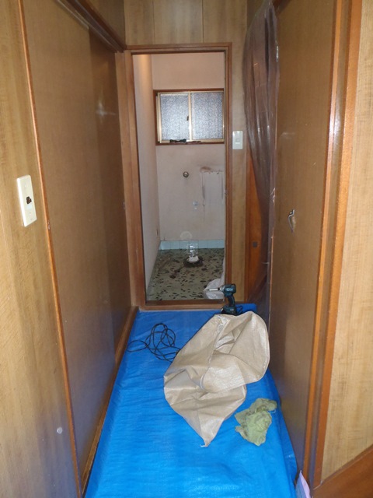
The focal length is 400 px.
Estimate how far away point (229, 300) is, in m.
2.95
